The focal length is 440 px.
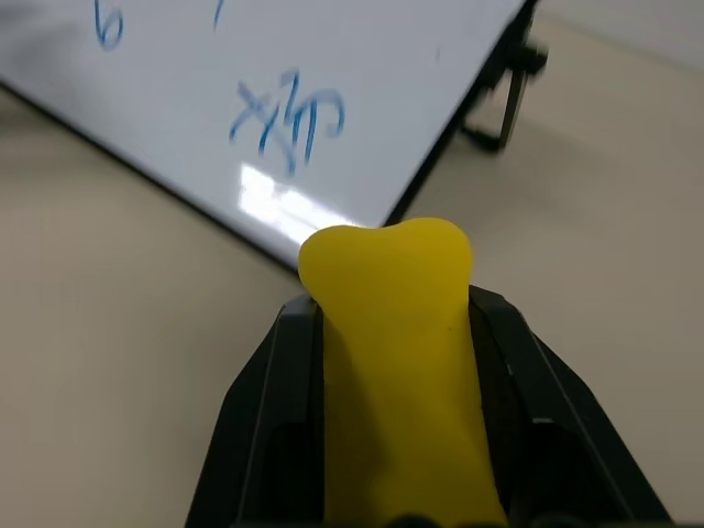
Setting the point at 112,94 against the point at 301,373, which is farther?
the point at 112,94

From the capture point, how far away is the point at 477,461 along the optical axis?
2.95 inches

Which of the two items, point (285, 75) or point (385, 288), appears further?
point (285, 75)

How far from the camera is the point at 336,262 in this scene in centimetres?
9.3

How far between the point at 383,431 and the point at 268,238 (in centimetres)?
11.3

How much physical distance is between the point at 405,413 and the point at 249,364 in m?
0.031

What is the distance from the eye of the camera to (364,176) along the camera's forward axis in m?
0.180

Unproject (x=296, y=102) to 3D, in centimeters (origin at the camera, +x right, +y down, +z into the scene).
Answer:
(-2.2, -7.2, 19.2)

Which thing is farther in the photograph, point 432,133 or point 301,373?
point 432,133

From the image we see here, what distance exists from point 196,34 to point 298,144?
84 mm

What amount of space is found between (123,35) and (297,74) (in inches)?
3.96

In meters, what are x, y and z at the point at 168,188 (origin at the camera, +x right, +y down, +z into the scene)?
(-0.090, -0.038, 0.218)

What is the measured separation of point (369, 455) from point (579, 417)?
3.9cm

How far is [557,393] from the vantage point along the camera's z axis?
0.066m

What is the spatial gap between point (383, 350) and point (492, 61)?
15.1 centimetres

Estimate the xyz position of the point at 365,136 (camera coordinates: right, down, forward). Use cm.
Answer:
(0.8, -5.4, 18.3)

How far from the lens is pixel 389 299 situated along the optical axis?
0.088 m

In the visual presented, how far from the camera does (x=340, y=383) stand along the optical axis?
0.087 metres

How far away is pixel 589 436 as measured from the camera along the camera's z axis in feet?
0.198

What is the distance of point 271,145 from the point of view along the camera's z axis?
0.190m

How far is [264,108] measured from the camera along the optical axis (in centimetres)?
19.4
